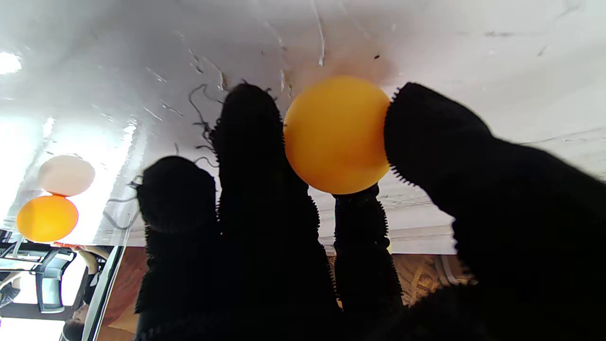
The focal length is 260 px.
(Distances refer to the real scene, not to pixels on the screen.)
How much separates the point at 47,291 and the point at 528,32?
374.6cm

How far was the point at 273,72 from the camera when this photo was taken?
0.300ft

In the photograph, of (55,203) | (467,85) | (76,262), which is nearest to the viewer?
(467,85)

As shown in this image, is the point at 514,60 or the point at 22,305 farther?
the point at 22,305

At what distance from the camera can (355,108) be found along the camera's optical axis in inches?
3.41

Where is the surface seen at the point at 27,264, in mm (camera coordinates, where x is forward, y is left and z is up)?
(2303, 2495, -858)

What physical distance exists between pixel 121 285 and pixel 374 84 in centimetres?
71.8

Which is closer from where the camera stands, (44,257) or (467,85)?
(467,85)

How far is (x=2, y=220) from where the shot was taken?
1.063 feet

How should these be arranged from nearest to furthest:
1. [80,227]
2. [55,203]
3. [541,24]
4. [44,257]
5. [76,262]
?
[541,24], [55,203], [80,227], [44,257], [76,262]

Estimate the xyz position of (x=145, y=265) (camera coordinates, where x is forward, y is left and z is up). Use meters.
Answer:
(0.612, 0.371, -0.226)

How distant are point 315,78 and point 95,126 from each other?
0.111 metres

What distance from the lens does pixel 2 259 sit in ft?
7.008

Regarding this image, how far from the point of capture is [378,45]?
0.264 ft

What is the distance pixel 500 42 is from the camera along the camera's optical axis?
78 mm

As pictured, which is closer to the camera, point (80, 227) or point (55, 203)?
point (55, 203)

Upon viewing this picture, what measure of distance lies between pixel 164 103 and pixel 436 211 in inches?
9.03

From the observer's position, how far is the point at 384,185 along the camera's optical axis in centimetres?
18.3

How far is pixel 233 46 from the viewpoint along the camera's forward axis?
0.269 feet

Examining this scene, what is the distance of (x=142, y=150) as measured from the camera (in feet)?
0.480

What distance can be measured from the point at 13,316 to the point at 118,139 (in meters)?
3.974

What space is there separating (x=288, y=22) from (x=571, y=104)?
0.116 meters

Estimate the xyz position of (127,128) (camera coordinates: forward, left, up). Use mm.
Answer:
(127, 86, 21)
